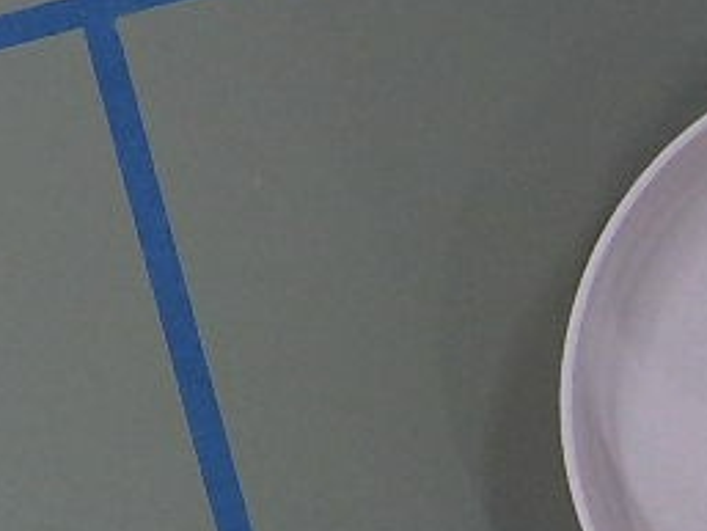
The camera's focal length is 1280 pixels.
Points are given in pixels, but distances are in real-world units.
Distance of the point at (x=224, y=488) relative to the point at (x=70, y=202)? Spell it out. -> ten centimetres
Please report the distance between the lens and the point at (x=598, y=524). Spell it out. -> thirty-seven centimetres
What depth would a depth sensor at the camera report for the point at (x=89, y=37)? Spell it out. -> thirty-eight centimetres
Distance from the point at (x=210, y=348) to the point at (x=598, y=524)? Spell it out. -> twelve centimetres
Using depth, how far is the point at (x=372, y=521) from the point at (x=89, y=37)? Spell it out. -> seventeen centimetres
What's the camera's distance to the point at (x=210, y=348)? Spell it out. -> thirty-eight centimetres
